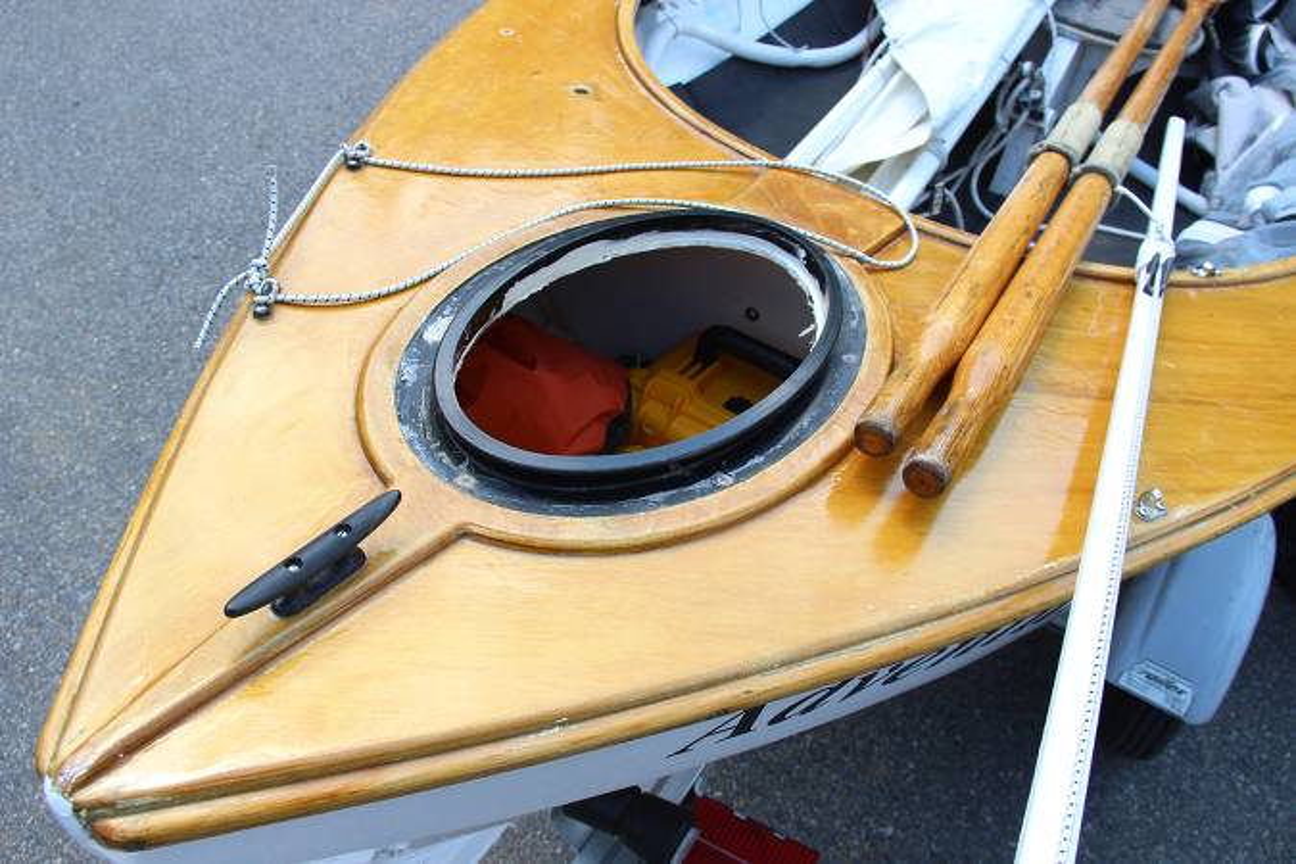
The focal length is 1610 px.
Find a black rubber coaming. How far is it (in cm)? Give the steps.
Position in the image: (609, 469)
Edge pixels: (398, 419), (863, 354)
Size in pixels = sqrt((863 - 398)^2 + (419 - 354)^2) = 470 px
Physical size: about 29.5 cm
Distance from the camera = focal length * physical size / size in pixels = 1610 * 29.5 / 470 = 101.1 cm
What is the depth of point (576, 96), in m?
1.315
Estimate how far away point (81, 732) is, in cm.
87.3
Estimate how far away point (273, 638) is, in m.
0.904
